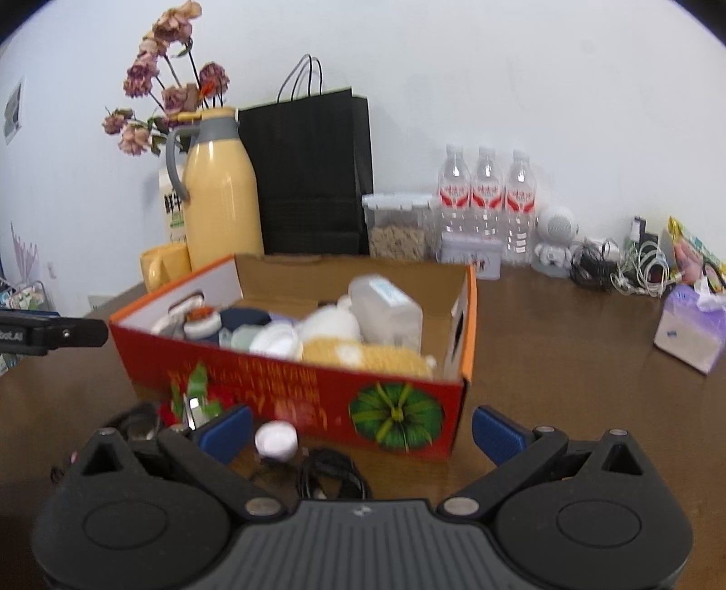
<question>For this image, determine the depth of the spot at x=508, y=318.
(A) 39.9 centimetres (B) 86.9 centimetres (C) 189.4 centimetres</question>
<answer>(A)</answer>
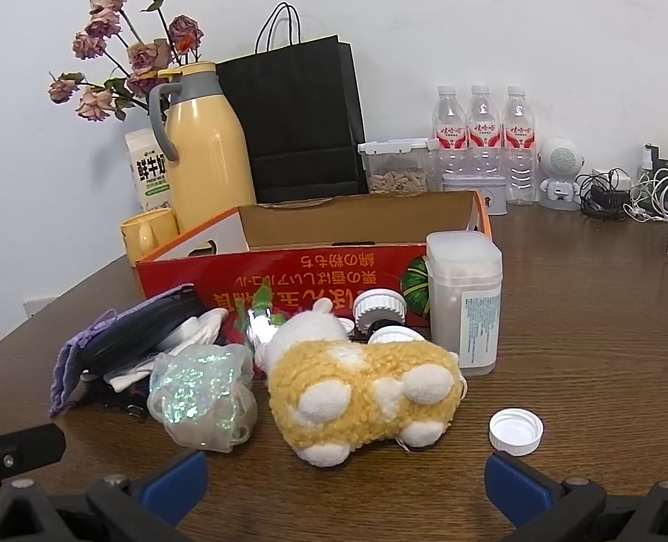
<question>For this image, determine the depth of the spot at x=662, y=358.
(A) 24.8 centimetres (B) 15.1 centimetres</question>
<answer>(A)</answer>
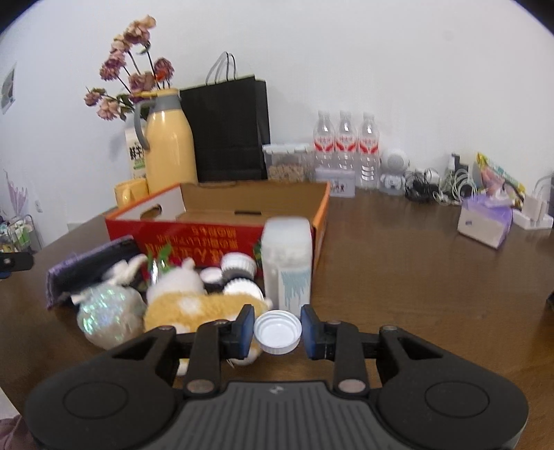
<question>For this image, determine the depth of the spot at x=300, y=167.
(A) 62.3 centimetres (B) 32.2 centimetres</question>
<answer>(A)</answer>
